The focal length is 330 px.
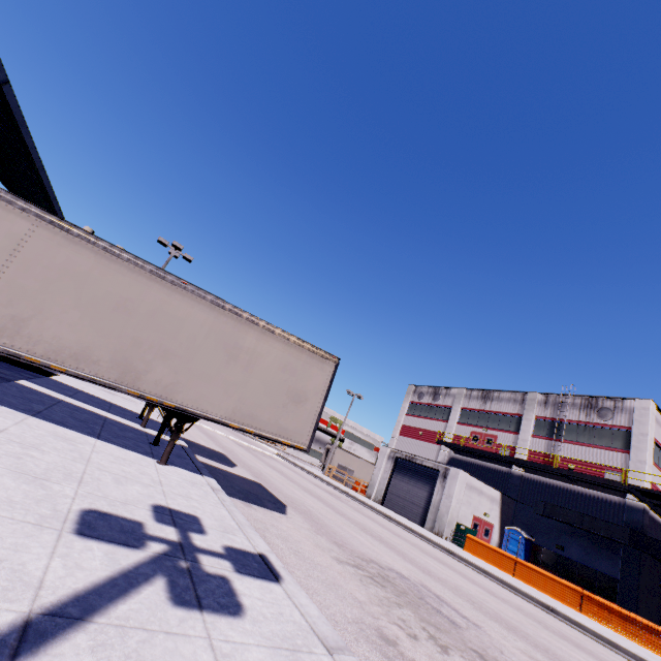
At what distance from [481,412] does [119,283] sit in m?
36.2

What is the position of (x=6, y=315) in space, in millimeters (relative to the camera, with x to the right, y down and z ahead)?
(-6108, -282, 6234)

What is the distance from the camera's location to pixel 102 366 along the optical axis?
694cm

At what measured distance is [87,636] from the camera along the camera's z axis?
82.8 inches

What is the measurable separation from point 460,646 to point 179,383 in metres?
7.36

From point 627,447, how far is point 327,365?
27707mm

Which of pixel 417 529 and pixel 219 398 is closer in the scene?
pixel 219 398

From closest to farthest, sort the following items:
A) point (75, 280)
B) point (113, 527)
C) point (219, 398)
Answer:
point (113, 527) < point (75, 280) < point (219, 398)

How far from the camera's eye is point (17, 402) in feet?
23.5

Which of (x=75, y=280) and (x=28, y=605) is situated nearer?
(x=28, y=605)

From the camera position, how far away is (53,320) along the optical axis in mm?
6586

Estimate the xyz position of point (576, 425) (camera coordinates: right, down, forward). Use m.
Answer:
(20.78, 7.97, 27.88)

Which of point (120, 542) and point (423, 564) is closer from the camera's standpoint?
point (120, 542)

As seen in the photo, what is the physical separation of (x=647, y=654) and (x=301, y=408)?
1684cm

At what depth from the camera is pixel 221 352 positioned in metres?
8.24

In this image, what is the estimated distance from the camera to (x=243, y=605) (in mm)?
3275

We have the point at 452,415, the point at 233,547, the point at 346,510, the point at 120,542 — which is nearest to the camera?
the point at 120,542

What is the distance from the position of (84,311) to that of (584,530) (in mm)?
32112

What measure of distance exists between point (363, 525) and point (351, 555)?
6.76 metres

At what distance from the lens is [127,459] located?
6664mm

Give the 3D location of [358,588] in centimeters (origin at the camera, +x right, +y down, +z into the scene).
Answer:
(53, 485, 621)

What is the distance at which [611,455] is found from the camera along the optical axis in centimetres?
2492

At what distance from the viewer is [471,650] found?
18.7 ft
